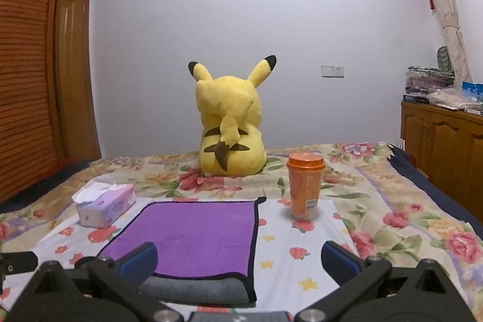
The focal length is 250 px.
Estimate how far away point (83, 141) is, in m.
1.732
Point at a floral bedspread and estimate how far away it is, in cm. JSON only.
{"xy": [389, 217], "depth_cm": 53.3}
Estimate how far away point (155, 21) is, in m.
1.562
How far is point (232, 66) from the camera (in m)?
1.671
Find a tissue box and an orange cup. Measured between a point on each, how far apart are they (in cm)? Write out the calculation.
Tissue box: pixel (100, 213), depth ≈ 50.7 cm
Orange cup: pixel (305, 167), depth ≈ 48.0 cm
Offset across the image ≈ 46.2 cm
Depth offset = 50.7 − 48.0 = 2.7 cm
Distance = √(offset across the image² + depth offset²) = √(46.2² + 2.7²) = 46.3 cm
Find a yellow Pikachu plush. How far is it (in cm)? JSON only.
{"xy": [229, 105], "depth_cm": 76.9}
